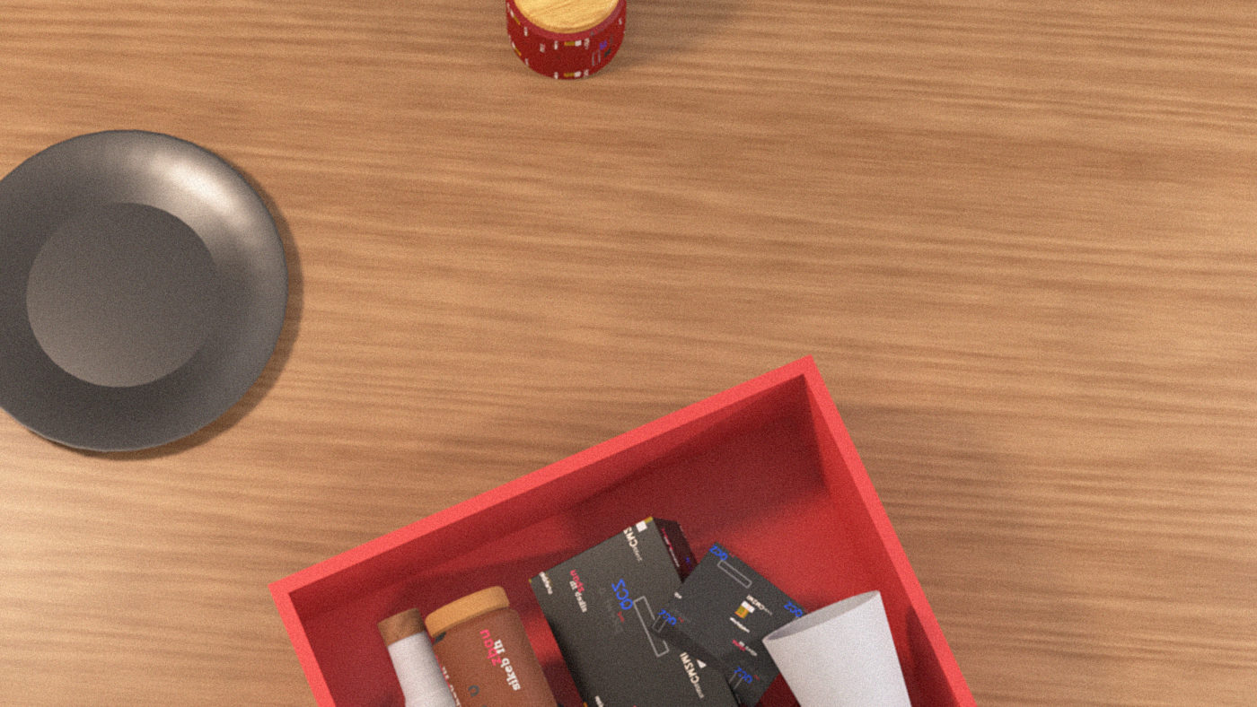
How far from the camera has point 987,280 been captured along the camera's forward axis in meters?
2.271

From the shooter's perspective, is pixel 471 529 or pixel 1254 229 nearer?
pixel 471 529

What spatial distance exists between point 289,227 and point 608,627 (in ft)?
1.288

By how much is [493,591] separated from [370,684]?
154 mm

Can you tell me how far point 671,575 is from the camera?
2.112 m

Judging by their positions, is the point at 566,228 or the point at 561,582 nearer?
the point at 561,582

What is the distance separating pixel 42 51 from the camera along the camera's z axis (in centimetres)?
230.2

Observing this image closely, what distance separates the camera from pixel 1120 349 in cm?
226.0

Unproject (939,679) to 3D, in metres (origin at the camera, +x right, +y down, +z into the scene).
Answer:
(0.210, 0.220, 2.102)

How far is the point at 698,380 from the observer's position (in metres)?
2.247

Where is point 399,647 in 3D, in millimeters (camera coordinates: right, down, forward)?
(-156, 200, 2117)

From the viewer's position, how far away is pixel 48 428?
2.210m

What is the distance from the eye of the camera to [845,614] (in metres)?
2.033

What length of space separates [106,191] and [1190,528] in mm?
819

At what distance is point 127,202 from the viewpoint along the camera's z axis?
2269mm

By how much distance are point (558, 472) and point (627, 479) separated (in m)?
0.112
